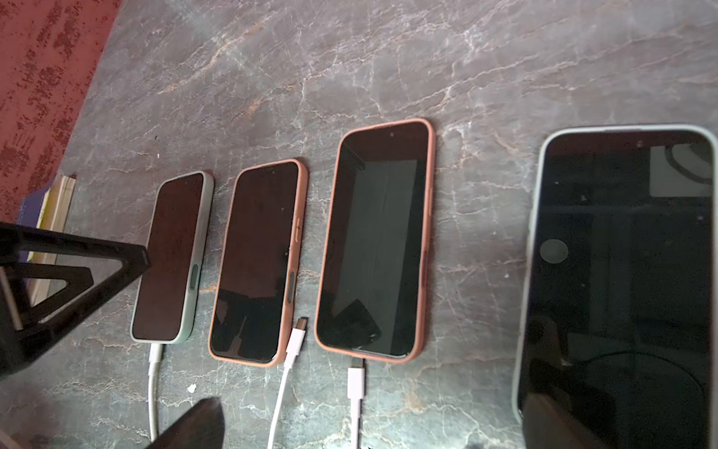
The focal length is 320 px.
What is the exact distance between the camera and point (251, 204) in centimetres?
28.3

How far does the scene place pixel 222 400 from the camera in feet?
0.811

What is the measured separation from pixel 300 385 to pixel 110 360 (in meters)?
0.229

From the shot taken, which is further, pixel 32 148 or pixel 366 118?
pixel 32 148

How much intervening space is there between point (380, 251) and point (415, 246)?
2.4 cm

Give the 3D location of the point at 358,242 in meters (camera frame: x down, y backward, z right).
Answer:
(0.012, -0.225, 0.000)

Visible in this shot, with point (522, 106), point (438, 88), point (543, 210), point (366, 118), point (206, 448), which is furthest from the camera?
point (366, 118)

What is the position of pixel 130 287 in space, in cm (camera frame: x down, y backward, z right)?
(6.1, -34.2, -23.8)

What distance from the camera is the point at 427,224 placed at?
20.5 cm

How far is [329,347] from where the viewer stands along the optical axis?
211 millimetres

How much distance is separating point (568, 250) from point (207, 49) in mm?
441

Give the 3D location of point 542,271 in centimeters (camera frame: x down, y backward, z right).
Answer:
(2.3, -16.7, 9.7)

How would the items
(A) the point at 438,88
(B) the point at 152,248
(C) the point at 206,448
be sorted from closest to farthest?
(C) the point at 206,448, (A) the point at 438,88, (B) the point at 152,248

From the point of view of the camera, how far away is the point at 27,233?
16.7 centimetres

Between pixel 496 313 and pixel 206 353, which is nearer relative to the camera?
pixel 496 313

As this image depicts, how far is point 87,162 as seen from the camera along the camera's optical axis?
1.555 feet

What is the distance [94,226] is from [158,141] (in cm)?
13.2

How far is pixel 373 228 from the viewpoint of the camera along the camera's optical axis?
0.222 m

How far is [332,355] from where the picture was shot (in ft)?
0.711

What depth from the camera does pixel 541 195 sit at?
0.177m

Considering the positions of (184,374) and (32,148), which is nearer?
(184,374)

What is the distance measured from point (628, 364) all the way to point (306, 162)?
0.242m

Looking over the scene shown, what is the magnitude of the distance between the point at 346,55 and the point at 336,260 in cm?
17.6
